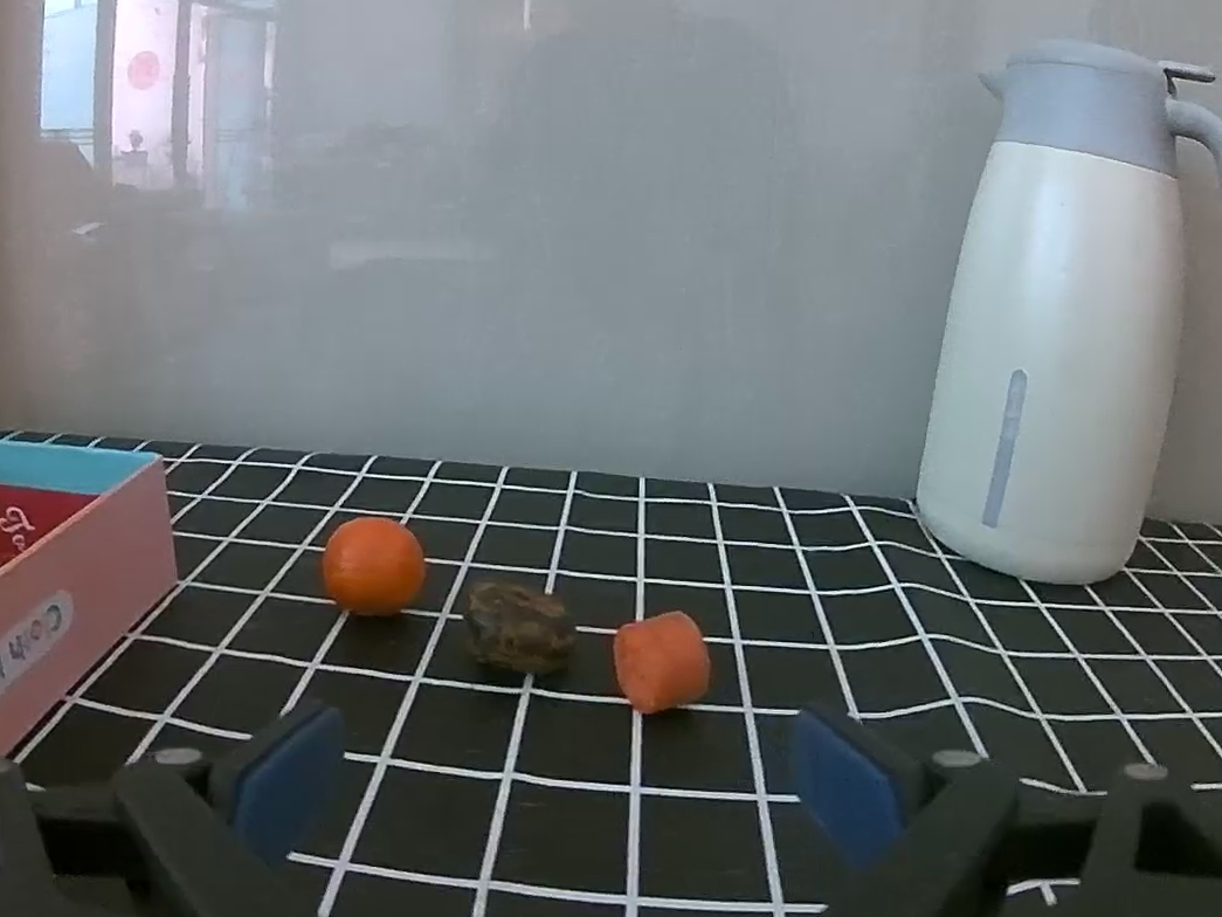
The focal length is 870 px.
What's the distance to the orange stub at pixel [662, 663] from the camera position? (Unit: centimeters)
approx. 27.9 centimeters
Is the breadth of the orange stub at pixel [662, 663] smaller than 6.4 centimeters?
yep
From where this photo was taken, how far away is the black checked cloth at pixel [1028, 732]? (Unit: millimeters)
approx. 276 millimeters
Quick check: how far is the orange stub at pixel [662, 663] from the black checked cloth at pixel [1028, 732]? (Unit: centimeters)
approx. 13.8 centimeters
